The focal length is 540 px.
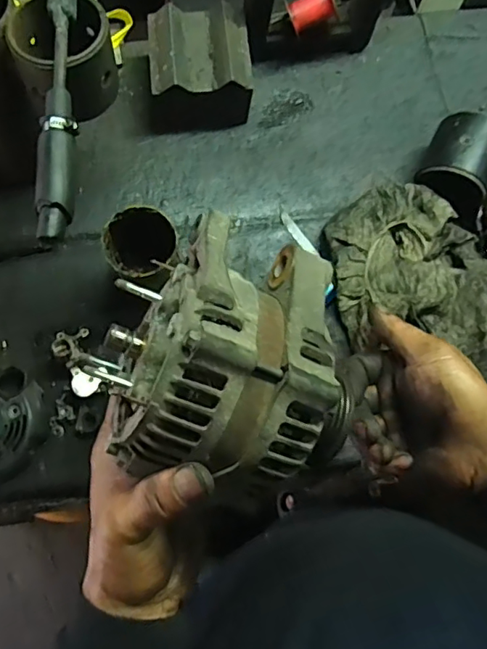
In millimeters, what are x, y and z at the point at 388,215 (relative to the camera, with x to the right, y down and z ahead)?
(165, -127, 631)

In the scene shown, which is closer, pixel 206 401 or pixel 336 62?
pixel 206 401

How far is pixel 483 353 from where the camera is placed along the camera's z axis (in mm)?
569

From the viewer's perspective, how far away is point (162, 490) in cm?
27.0

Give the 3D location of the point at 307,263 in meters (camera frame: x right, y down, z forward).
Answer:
(0.035, -0.035, 0.306)

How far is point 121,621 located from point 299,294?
20.7 cm

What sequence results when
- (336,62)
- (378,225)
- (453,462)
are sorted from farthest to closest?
(336,62) → (378,225) → (453,462)

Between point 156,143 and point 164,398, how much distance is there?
50.0 centimetres

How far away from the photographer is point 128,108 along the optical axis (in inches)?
26.75

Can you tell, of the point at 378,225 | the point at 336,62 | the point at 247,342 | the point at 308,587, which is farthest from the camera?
the point at 336,62

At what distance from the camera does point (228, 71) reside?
1.974 ft

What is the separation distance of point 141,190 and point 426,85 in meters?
0.405

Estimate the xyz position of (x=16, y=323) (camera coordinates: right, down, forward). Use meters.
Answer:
(-0.264, -0.002, 0.604)

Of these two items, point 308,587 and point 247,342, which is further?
point 308,587

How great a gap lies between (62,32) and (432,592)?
48.0cm

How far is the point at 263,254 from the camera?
643 mm

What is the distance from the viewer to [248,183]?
666 mm

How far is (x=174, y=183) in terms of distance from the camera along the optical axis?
0.656 metres

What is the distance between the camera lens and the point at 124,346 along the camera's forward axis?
0.954 feet

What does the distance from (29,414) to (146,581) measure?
0.318 metres

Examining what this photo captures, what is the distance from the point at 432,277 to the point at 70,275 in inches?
16.05

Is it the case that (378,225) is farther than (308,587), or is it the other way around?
(378,225)

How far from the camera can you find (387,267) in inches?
24.17
